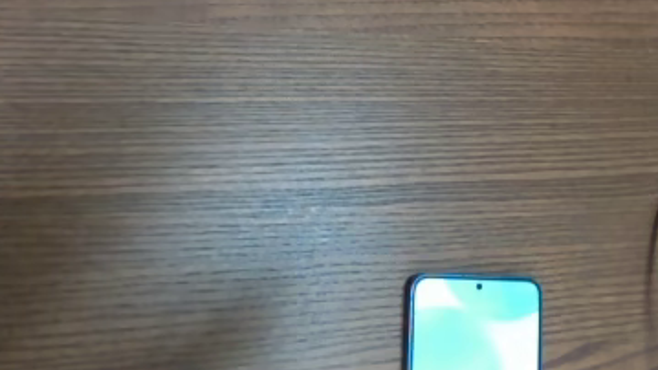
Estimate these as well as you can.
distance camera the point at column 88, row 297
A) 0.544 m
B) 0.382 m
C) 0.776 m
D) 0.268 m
D) 0.268 m
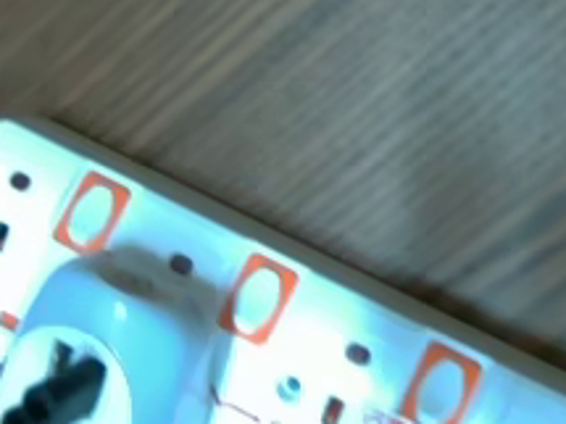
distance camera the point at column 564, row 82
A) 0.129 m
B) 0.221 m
B) 0.221 m
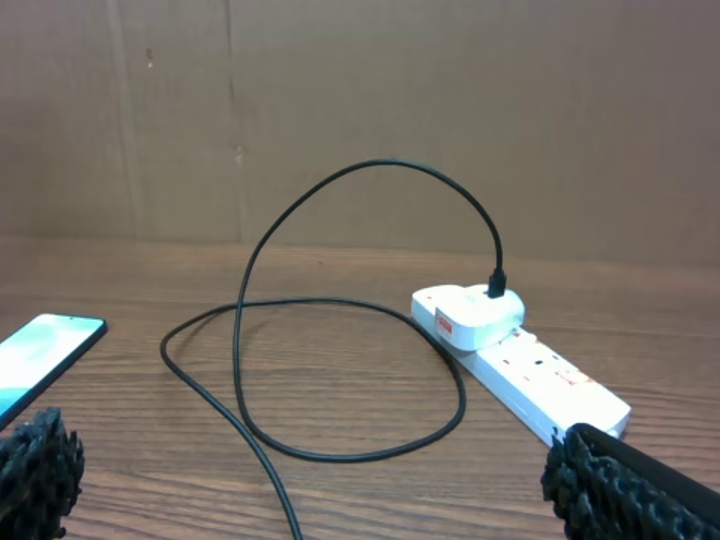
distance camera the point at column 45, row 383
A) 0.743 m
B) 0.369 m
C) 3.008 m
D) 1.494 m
B) 0.369 m
